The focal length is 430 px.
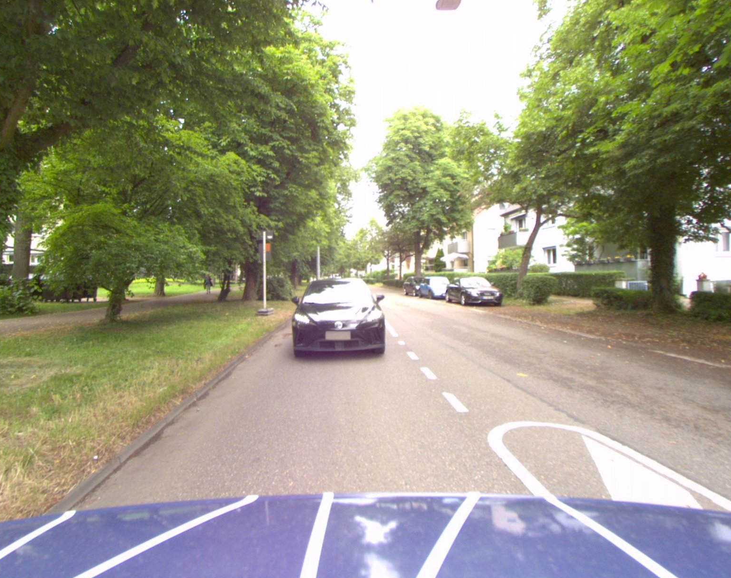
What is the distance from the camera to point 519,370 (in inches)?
297

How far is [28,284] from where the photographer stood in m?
8.60

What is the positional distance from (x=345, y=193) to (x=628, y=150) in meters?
44.9

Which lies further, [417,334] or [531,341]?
[417,334]

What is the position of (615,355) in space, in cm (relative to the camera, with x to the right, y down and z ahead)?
(486, 129, 899)

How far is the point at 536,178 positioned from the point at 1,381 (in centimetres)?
1288

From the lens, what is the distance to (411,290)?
32162 mm

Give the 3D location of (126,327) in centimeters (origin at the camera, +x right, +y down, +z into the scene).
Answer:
(-684, 109, 1178)

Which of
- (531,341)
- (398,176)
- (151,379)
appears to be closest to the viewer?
(151,379)

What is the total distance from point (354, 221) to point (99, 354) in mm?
58672

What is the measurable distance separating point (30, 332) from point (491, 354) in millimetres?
11285

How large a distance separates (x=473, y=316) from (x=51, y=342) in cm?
1354

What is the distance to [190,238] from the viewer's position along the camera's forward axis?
436 inches

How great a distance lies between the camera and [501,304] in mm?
20505

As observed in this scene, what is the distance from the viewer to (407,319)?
1599 cm

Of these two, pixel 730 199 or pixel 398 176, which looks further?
pixel 398 176

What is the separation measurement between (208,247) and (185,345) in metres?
4.54

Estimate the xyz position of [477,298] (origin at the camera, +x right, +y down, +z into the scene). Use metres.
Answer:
(5.03, 0.40, 20.38)

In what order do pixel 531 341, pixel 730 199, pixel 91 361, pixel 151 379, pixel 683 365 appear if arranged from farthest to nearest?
pixel 730 199 > pixel 531 341 > pixel 683 365 > pixel 91 361 > pixel 151 379

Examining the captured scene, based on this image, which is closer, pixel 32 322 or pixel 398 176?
pixel 32 322

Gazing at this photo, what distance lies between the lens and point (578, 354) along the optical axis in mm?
8998

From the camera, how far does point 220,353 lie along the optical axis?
8.37 m

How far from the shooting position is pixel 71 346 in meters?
8.53
